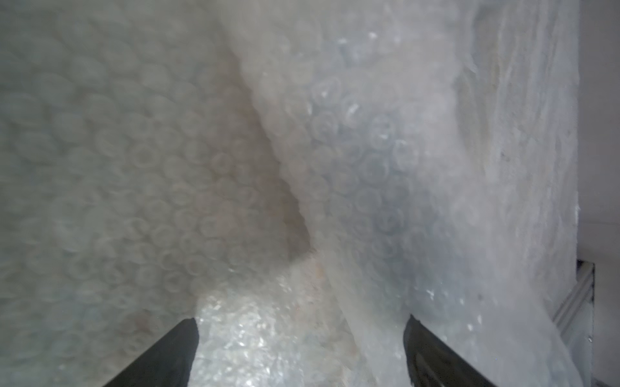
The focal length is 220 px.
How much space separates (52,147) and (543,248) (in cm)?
48.9

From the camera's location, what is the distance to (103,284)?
84mm

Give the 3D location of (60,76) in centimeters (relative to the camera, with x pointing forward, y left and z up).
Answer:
(7.4, 8.4, 3.9)

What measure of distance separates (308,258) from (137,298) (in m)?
0.08

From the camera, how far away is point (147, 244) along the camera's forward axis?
8.9cm

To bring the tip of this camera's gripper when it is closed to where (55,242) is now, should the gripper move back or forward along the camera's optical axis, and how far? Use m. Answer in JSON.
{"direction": "back", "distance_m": 0.018}

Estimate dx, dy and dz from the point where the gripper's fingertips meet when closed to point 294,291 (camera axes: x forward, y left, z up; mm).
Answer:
(26, 6, 1)

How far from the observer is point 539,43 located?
0.23 meters

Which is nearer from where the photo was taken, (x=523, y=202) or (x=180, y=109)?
(x=180, y=109)

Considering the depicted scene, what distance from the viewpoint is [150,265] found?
90 millimetres

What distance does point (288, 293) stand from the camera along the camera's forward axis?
0.392ft

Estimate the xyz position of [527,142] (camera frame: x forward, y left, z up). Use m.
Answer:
(0.245, -0.254, 0.058)

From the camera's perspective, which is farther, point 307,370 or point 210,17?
point 307,370

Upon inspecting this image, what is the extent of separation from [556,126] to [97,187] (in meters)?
0.45

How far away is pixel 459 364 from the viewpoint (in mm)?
65

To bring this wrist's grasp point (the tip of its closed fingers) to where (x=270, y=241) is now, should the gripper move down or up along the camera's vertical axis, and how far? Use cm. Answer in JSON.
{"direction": "up", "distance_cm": 2.9}

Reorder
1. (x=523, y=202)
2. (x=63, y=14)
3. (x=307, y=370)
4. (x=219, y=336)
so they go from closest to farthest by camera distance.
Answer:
1. (x=63, y=14)
2. (x=219, y=336)
3. (x=307, y=370)
4. (x=523, y=202)

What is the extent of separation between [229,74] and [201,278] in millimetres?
87

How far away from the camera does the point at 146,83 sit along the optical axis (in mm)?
85

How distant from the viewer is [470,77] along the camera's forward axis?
18.2 centimetres

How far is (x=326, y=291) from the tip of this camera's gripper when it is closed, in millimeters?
39

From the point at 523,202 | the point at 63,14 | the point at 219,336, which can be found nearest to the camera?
the point at 63,14

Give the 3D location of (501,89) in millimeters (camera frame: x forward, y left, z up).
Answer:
(207, -189, 97)

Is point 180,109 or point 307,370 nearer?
point 180,109

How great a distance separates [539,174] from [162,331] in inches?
15.89

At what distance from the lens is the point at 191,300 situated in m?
0.10

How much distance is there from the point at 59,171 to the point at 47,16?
4.8 cm
